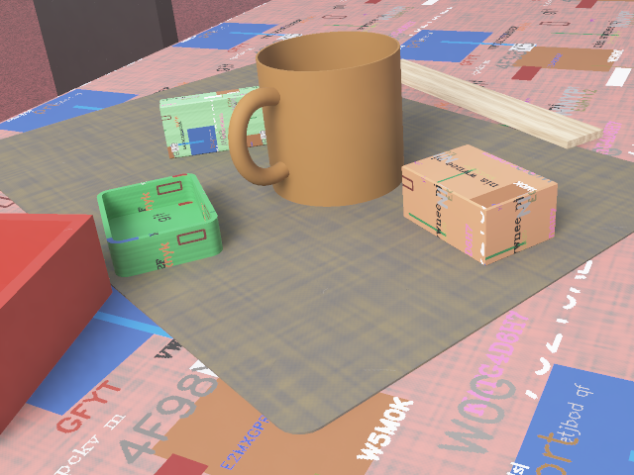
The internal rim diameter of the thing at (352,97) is 7.9 cm.
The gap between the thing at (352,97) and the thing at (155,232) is 2.1 cm.
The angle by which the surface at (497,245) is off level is 90 deg.
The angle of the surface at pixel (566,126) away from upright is 90 deg.
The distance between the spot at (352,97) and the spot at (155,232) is 12.9 cm.
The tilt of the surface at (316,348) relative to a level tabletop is 0 deg.
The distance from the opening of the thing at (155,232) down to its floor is 1.7 cm.
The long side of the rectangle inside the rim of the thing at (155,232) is 6.4 cm.
